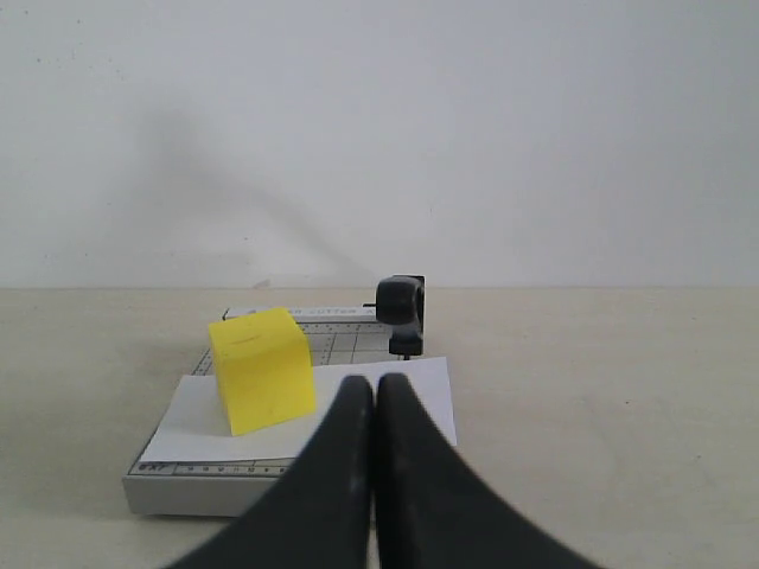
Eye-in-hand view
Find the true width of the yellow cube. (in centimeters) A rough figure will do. It measures about 6cm.
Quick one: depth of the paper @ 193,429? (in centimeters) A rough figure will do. 42cm or so.
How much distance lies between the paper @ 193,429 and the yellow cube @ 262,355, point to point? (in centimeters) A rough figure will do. Close to 8cm.
